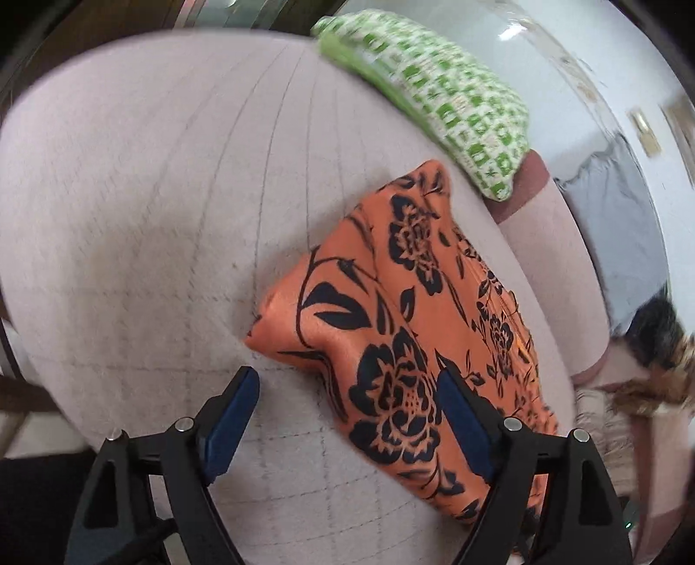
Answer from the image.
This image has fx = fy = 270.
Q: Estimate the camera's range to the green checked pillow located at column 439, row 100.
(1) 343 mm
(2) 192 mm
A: 1
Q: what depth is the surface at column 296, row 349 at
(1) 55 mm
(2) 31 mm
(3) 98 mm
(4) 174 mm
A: 3
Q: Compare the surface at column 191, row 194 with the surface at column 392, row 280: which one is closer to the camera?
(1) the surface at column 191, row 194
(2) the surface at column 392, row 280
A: 1
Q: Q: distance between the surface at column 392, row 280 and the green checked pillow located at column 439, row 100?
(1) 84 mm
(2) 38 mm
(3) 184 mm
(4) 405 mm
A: 4
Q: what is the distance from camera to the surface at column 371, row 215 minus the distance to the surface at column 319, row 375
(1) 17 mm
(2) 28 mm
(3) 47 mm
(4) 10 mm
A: 2
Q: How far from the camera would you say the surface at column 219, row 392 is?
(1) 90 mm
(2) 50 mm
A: 1
